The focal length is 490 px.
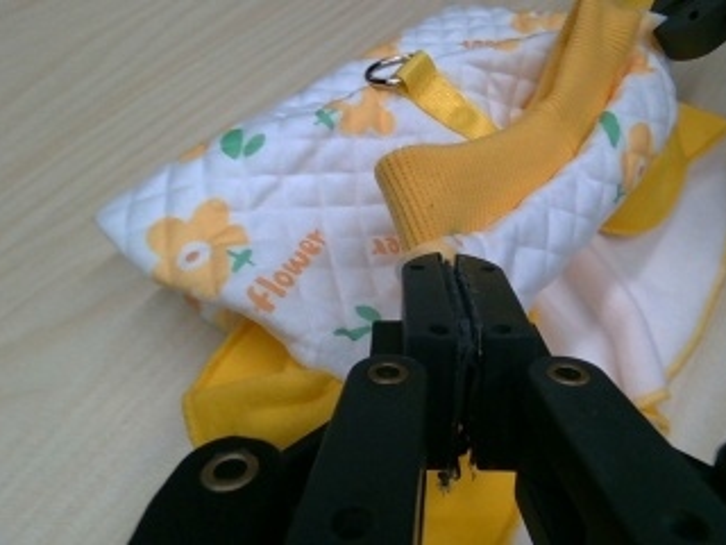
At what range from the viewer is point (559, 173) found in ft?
0.408

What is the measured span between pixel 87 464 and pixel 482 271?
0.130 metres

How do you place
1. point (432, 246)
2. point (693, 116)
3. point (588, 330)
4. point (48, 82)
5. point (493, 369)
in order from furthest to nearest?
point (48, 82) > point (693, 116) > point (588, 330) > point (432, 246) > point (493, 369)

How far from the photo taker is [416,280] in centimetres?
9.2

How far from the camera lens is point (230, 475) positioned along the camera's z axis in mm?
61

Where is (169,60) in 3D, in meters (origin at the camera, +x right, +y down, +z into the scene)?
(-0.091, -0.101, 0.242)

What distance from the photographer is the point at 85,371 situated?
16.4cm

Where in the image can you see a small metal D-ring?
(384, 73)

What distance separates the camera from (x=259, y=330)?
164 mm

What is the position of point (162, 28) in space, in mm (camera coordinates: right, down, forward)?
(-99, -122, 254)

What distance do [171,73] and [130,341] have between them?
0.134 metres

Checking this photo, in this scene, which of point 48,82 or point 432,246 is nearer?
point 432,246

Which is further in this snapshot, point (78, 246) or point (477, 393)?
point (78, 246)

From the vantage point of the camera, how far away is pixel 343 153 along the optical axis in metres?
0.154

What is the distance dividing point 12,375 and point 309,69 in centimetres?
17.3

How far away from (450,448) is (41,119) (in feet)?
0.741

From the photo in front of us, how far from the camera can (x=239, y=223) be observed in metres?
0.149

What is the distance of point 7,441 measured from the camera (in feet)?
0.503
